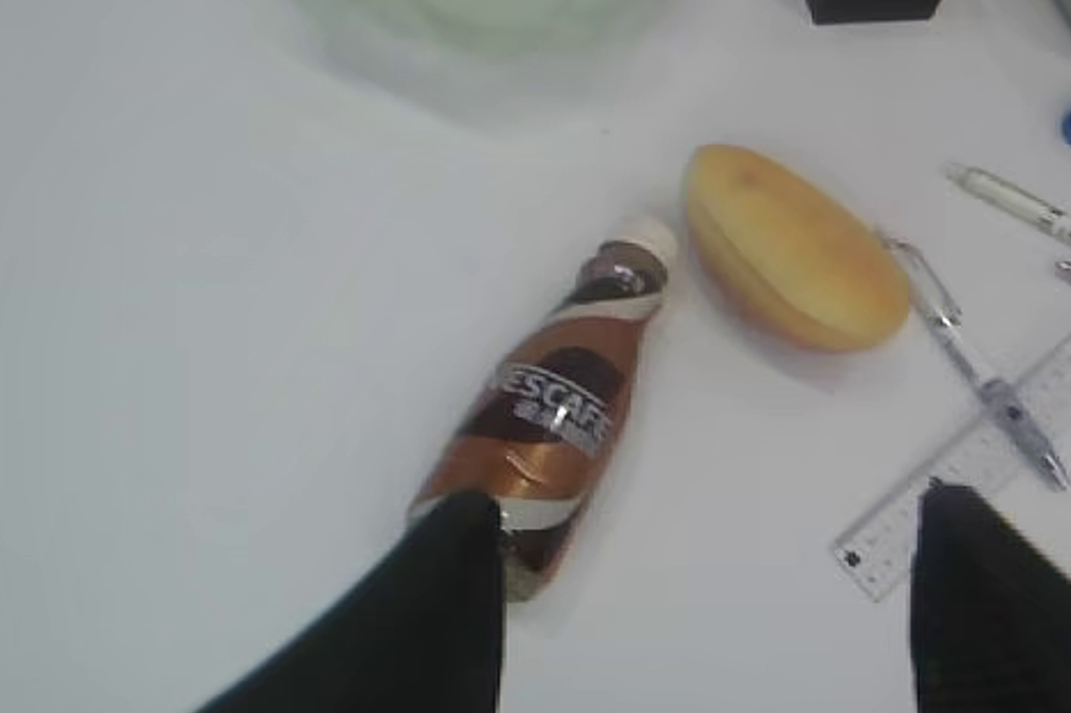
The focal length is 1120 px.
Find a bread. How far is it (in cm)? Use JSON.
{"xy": [792, 257], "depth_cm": 46.2}
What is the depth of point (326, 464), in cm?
44.5
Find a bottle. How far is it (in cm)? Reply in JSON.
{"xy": [533, 445], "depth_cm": 40.2}
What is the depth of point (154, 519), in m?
0.42
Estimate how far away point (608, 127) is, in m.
0.56
